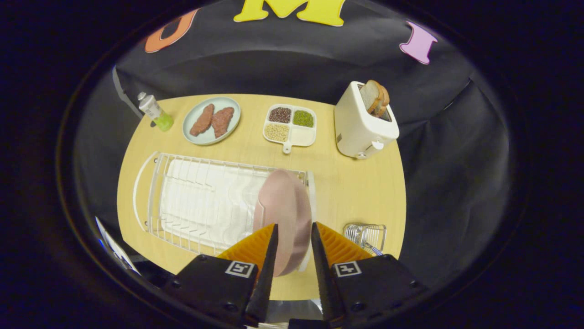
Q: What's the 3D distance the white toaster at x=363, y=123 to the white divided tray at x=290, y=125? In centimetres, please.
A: It's about 23.1 centimetres.
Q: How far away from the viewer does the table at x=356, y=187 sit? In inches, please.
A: It's roughly 16.7 inches from the lens.
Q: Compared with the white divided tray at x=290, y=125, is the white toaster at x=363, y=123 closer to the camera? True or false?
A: true
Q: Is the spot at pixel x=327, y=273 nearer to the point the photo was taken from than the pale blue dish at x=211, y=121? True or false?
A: true
